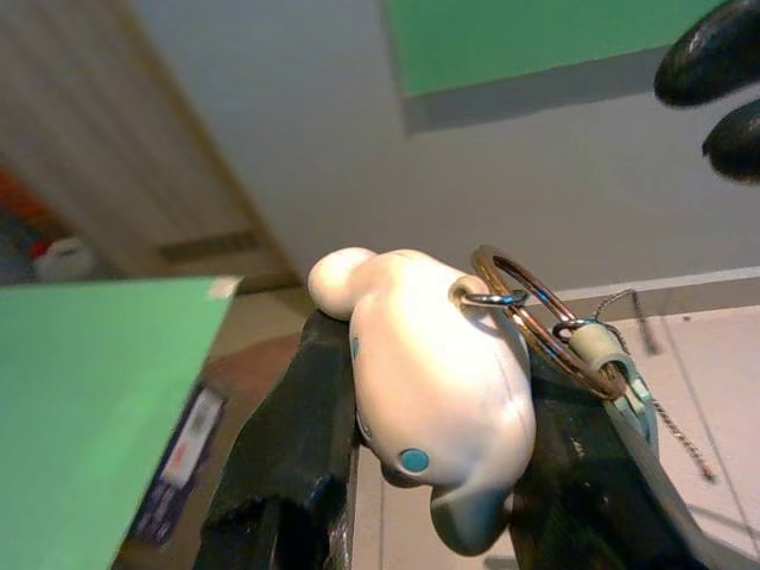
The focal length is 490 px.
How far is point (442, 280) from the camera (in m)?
0.071
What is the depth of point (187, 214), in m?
0.998
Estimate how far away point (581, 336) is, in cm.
7.4
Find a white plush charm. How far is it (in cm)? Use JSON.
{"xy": [444, 409], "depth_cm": 6.0}
